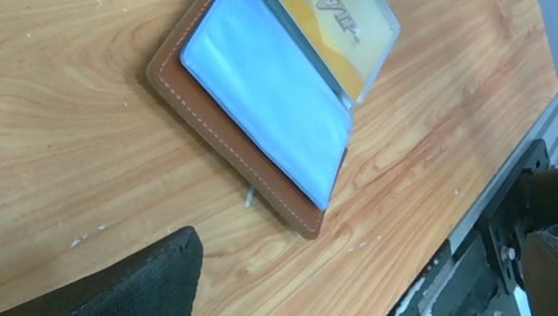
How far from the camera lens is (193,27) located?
0.215 metres

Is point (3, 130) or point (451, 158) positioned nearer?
point (3, 130)

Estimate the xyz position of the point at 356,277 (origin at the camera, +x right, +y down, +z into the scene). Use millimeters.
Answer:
(41, 62, 286)

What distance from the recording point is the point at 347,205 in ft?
0.946

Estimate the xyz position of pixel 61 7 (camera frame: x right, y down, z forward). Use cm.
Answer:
(-6.9, -4.8, 19.1)

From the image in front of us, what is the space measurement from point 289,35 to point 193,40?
0.056 meters

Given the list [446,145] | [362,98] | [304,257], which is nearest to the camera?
[304,257]

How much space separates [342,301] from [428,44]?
0.677 feet

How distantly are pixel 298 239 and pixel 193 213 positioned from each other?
0.196ft

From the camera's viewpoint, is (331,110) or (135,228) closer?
(135,228)

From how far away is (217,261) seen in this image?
0.222 metres

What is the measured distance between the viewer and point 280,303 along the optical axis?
243 mm

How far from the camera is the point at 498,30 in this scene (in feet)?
1.678

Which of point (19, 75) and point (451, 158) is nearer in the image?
point (19, 75)

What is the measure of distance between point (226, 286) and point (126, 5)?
0.362ft

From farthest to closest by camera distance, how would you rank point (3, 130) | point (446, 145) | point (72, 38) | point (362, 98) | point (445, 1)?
point (445, 1) > point (446, 145) > point (362, 98) > point (72, 38) > point (3, 130)

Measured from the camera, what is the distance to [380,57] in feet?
0.983

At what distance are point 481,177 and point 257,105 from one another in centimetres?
26.4

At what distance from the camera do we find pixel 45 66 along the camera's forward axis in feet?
0.604

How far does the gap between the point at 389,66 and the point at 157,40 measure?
171 mm

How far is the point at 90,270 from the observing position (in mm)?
184

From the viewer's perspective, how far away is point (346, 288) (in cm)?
27.8

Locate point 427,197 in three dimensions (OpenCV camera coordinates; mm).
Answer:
(97, 26, 355)
